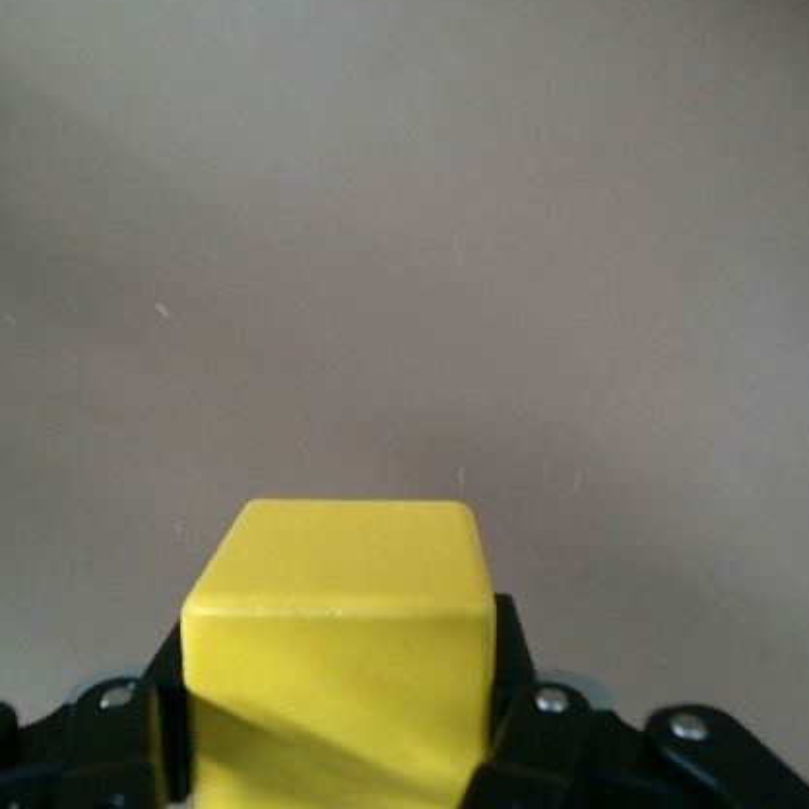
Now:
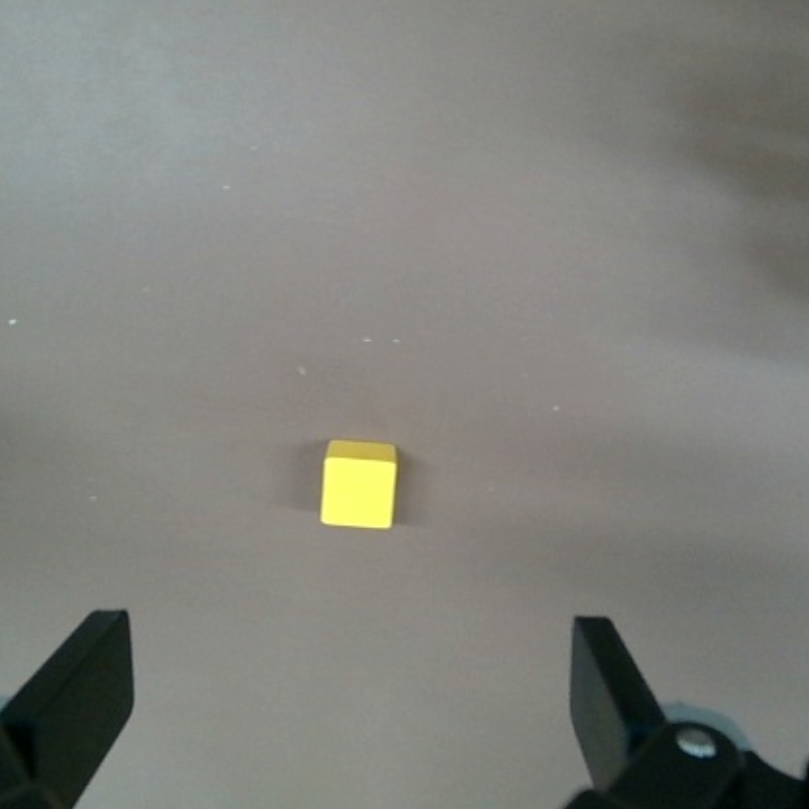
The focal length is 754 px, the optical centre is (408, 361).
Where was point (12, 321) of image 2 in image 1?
[163, 308]
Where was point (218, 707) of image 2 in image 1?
hidden
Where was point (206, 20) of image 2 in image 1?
[509, 63]
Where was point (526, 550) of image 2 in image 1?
hidden
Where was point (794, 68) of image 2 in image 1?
out of view
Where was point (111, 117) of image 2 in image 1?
[361, 129]
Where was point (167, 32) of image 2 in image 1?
[461, 60]
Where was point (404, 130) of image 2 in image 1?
[677, 263]
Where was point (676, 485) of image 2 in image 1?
out of view
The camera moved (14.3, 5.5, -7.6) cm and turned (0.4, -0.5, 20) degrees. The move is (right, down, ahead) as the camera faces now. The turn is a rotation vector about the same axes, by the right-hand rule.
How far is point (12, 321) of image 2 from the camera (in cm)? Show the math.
Match in image 1: (163, 308)
Lens distortion: small
Without the rotation = (163, 308) rotated by (-0.4, 0.5, -20) degrees = (168, 399)
Shift in x = 168 - 12 = 156 px
Pixels from centre = 168 - 408 = -240 px
Depth = (focal length * move right - pixels from centre * move ahead) / shift = (754 * 14.3 - (-240) * (-7.6)) / 156 = (10782.2 - 1824) / 156 = 8958.2 / 156 = 57.4 cm
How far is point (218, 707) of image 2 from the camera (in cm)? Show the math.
Match in image 1: hidden, so can't triangulate
Depth by eye: about 61.6 cm
